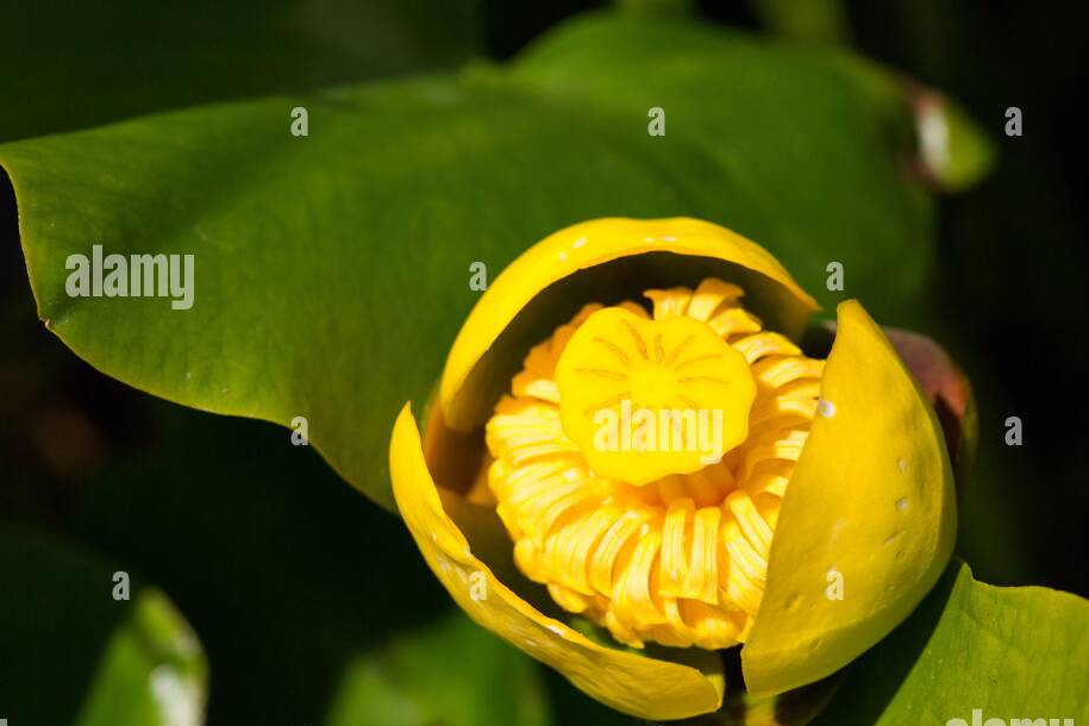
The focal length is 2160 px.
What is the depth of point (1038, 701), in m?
0.194
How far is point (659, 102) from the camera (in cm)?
25.9
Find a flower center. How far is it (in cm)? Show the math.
Pixel: (653, 464)
Edge pixels: (613, 634), (703, 282)
Span in pixels = √((703 - 613)² + (634 - 282)²) = 363 px
Physical span ≈ 3.3 cm
Distance from the camera = focal length · physical span / span in pixels = 2160 · 3.3 / 363 = 19.6 cm
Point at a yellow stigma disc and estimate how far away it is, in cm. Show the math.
Pixel: (652, 394)
Edge pixels: (556, 379), (749, 412)
Span in pixels = √((749 - 556)² + (412 - 379)²) = 196 px
Physical span ≈ 1.8 cm
Distance from the camera = focal length · physical span / span in pixels = 2160 · 1.8 / 196 = 19.8 cm
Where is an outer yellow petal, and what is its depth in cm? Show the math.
Pixel: (855, 518)
Edge pixels: (808, 682), (892, 348)
Span in pixels = √((892 - 808)² + (682 - 348)²) = 344 px
Physical span ≈ 3.0 cm
Distance from the camera = focal length · physical span / span in pixels = 2160 · 3.0 / 344 = 18.8 cm
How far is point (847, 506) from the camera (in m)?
0.184
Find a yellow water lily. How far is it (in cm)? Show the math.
Pixel: (674, 469)
Edge pixels: (410, 404), (943, 567)
Span in pixels = √((943 - 410)² + (567 - 404)²) = 557 px
Physical span ≈ 5.1 cm
Distance from the camera = focal length · physical span / span in pixels = 2160 · 5.1 / 557 = 19.8 cm
